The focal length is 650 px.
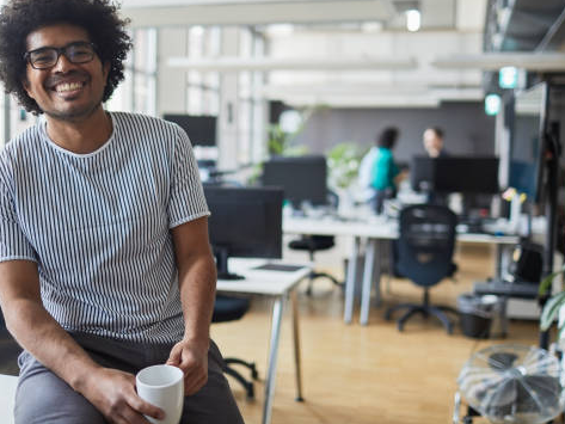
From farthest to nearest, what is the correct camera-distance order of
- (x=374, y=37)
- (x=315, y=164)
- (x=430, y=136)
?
(x=374, y=37), (x=430, y=136), (x=315, y=164)

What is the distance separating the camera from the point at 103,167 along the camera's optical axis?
62.0 inches

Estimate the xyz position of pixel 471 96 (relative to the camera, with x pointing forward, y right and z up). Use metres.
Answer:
(12.16, 3.54, 2.17)

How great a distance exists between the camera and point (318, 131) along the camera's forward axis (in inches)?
580

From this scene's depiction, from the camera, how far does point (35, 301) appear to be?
149 centimetres

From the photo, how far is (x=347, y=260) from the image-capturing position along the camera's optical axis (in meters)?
6.10

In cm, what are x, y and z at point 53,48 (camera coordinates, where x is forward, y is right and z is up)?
(157, -56, 40)

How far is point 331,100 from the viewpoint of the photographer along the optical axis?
43.0 feet

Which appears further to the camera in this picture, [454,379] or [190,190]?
[454,379]

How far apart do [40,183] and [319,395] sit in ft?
8.29

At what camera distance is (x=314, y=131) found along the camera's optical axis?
1475cm

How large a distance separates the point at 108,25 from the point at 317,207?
16.6ft

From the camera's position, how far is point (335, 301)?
6.03m

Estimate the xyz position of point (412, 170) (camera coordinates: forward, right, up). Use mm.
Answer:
(7079, 1422, 457)

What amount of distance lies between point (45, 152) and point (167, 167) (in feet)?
0.98

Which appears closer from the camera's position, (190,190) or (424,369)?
(190,190)

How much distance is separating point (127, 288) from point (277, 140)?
10308 mm

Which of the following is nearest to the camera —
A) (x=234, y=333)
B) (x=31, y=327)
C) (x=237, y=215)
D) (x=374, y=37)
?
(x=31, y=327)

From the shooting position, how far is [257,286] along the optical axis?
311cm

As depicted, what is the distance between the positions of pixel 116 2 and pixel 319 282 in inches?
207

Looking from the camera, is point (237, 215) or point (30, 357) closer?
point (30, 357)

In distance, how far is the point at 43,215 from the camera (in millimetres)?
1531

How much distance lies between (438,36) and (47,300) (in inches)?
492
